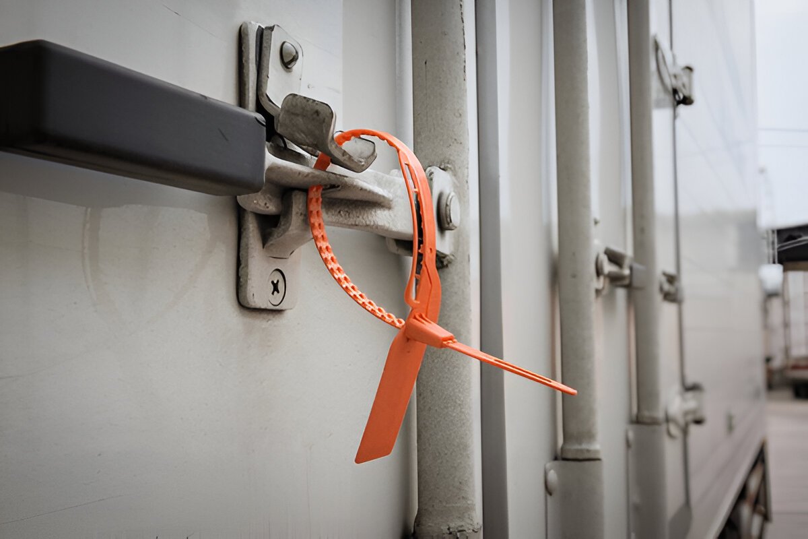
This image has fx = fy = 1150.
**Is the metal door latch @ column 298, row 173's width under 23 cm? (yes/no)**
yes

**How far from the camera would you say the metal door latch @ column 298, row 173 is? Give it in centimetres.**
That's 68.9 cm.

